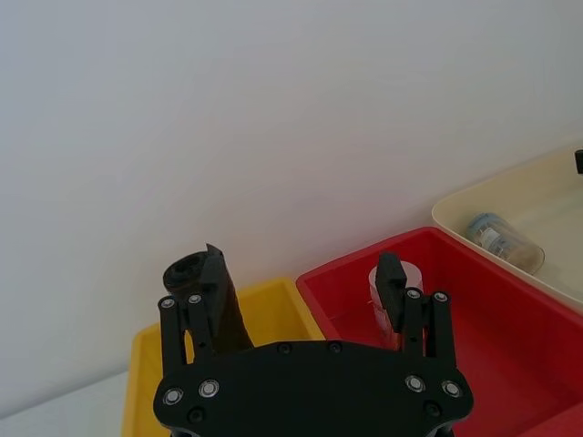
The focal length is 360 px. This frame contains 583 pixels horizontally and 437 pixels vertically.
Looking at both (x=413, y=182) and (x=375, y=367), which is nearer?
(x=375, y=367)

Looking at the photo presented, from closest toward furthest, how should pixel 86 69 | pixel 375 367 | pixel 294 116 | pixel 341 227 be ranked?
pixel 375 367
pixel 86 69
pixel 294 116
pixel 341 227

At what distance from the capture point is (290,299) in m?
0.38

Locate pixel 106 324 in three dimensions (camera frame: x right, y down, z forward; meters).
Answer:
(-0.212, 0.121, 0.409)

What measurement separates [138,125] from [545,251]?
1.613ft

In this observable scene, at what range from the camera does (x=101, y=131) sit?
318mm

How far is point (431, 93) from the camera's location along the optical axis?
424 millimetres

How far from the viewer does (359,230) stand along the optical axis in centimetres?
46.2

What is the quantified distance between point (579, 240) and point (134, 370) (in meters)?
0.54

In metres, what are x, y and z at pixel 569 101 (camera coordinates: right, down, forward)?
(0.391, -0.166, 0.497)

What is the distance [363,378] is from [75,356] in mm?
431

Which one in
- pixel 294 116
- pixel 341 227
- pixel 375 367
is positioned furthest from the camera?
pixel 341 227

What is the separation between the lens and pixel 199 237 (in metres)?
0.39

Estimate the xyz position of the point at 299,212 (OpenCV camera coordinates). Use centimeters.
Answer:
(1.0, -0.8, 42.2)

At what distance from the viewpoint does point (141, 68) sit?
313 mm

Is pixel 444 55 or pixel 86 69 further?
pixel 444 55

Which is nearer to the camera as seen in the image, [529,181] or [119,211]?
[119,211]

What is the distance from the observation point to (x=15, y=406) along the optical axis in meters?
0.42

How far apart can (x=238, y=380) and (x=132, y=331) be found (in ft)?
1.23

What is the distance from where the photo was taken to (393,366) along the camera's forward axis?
0.11m

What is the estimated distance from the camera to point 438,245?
1.360 feet

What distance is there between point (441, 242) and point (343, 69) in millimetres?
219

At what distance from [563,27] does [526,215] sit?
0.24m
